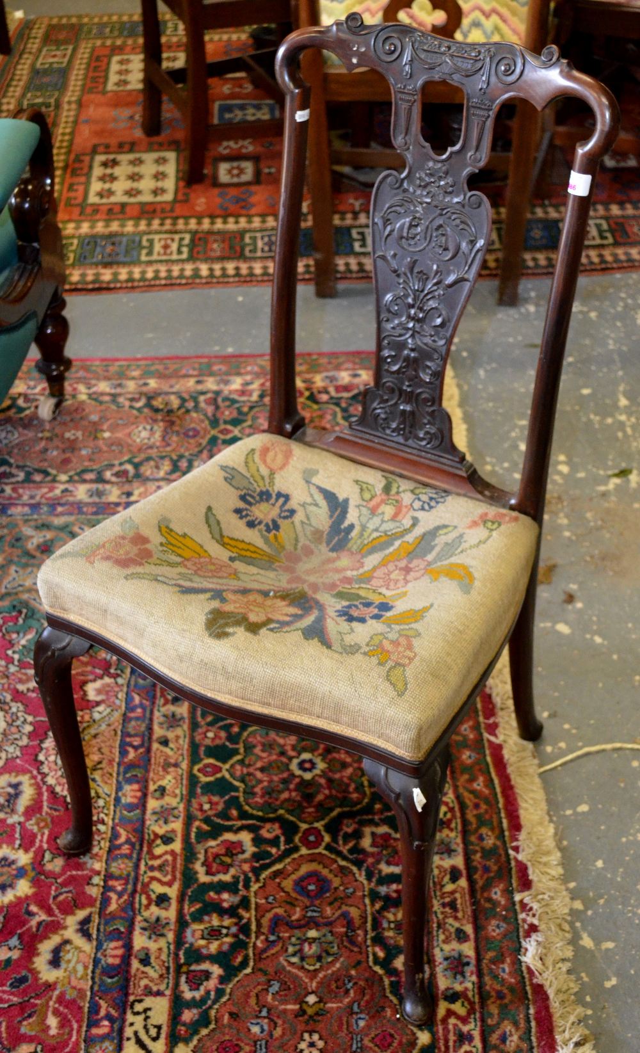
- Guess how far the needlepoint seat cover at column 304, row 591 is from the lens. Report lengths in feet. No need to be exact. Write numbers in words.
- five feet
